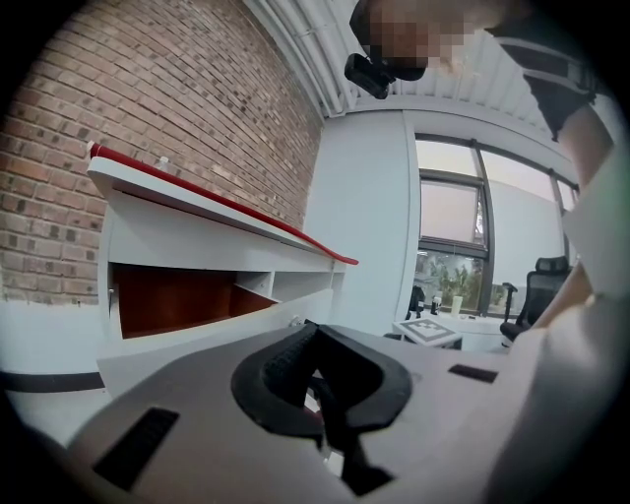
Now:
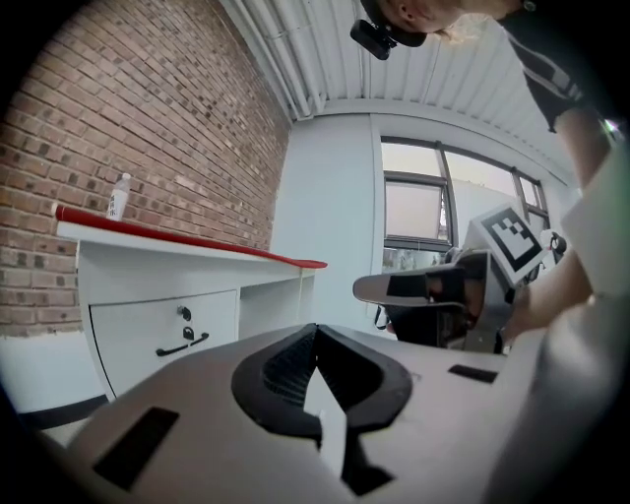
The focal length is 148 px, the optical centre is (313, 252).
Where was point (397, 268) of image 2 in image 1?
[427, 274]
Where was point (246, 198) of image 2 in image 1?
[280, 192]
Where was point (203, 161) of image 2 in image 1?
[239, 153]
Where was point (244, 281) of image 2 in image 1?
[278, 264]
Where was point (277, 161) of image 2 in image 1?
[309, 158]
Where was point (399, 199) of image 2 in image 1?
[434, 199]
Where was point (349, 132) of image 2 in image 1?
[383, 129]
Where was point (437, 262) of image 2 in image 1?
[468, 269]
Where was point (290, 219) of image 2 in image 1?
[322, 215]
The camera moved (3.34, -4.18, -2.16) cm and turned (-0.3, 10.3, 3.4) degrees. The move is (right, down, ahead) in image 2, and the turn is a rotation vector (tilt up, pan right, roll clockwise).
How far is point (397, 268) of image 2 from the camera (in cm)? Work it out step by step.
Match in image 1: (427, 274)
Lens distortion: too large to triangulate
Depth: about 152.1 cm
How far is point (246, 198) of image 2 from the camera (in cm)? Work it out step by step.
Match in image 1: (280, 192)
Lens distortion: small
Corrected for the turn = (280, 192) rotated by (0.3, -10.3, -3.4) degrees = (247, 190)
Disparity in y = 190 - 198 = -8 px, too small to triangulate
Depth: about 112.0 cm
